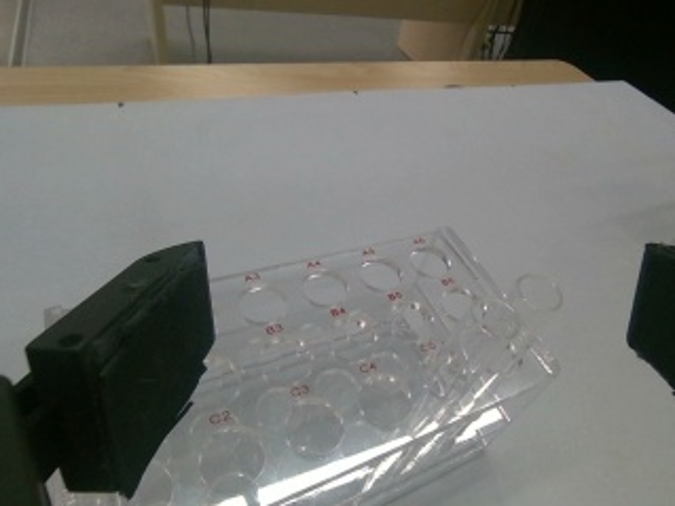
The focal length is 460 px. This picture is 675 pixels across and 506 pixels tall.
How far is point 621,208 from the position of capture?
369 mm

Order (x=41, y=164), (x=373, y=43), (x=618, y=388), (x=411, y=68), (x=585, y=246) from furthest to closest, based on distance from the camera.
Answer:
(x=373, y=43) → (x=411, y=68) → (x=585, y=246) → (x=41, y=164) → (x=618, y=388)

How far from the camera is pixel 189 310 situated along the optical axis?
8.4 centimetres

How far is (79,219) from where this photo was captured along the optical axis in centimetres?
27.5

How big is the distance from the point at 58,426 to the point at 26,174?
0.932 ft

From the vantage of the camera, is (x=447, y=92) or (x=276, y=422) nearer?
(x=276, y=422)

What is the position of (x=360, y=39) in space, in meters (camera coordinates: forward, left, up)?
(2.238, -0.118, 1.043)

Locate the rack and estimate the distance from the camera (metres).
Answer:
[369, 371], 0.152 metres

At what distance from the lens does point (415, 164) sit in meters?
0.368

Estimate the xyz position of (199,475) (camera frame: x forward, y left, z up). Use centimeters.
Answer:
(12.4, 3.6, -5.9)

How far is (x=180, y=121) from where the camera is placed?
35.8cm

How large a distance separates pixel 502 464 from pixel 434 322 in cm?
9.0

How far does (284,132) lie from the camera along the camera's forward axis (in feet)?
1.210

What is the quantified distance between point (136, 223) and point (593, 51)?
1316mm

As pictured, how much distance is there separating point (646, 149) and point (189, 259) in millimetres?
516

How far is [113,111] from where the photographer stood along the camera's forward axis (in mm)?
354

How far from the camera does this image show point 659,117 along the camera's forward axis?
20.34 inches

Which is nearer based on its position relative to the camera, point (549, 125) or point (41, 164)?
point (41, 164)
